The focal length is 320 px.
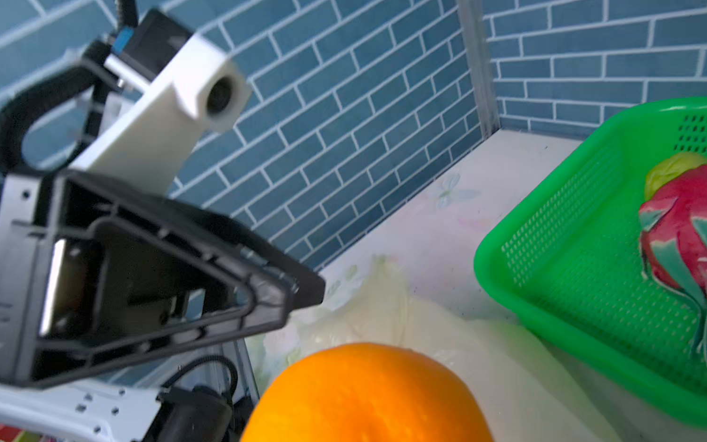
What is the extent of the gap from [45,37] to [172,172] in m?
0.473

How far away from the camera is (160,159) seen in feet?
0.445

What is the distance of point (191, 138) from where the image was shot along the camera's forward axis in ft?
0.472

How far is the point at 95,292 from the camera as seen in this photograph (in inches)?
3.86

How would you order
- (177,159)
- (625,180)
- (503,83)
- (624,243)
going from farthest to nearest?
(503,83), (625,180), (624,243), (177,159)

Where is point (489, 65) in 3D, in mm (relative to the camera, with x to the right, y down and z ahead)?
(309, -326, 737)

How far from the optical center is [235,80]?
0.479ft

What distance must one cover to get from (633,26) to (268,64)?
565 millimetres

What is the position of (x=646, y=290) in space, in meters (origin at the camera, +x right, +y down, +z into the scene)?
(0.339, 0.075, 0.354)

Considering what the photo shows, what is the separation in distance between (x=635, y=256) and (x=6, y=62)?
32.31 inches

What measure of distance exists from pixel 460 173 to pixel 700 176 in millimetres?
394

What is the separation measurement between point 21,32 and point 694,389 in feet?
2.700

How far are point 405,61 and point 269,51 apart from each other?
27.8 centimetres

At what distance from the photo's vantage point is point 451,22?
2.274 ft

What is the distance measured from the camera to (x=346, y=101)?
2.103ft

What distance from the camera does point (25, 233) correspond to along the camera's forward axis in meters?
0.092

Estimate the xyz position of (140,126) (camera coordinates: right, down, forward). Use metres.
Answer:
(-0.080, -0.033, 0.125)

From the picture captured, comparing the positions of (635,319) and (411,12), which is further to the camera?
(411,12)

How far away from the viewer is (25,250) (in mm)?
91

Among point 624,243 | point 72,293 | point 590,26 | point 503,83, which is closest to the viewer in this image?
point 72,293

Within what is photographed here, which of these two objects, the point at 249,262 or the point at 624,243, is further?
the point at 624,243

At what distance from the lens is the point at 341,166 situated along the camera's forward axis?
0.678 m
